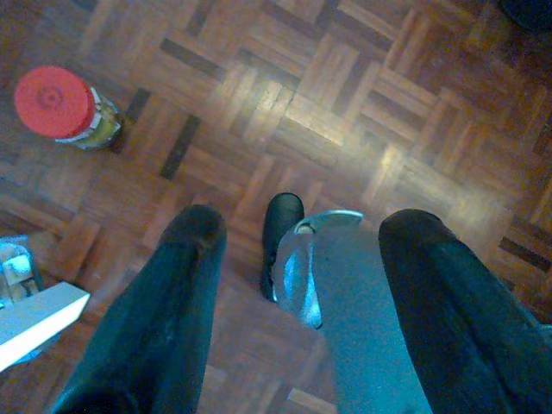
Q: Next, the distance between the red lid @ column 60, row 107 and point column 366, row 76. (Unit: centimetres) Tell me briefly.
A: approx 51.8 cm
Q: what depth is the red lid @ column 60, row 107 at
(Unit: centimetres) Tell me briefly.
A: It's 48.8 cm away.
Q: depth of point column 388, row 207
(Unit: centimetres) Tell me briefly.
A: Estimated at 67.8 cm.
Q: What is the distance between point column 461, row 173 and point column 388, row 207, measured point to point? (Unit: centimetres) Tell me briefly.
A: It comes to 16.6 cm.
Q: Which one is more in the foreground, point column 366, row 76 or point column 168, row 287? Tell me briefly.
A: Closer: point column 168, row 287
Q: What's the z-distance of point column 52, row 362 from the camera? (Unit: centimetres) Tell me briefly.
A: 64.1 cm, roughly.
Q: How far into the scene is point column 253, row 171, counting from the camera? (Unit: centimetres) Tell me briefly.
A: Estimated at 64.9 cm.
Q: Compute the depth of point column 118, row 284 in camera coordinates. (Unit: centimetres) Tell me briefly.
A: About 64.4 cm from the camera.
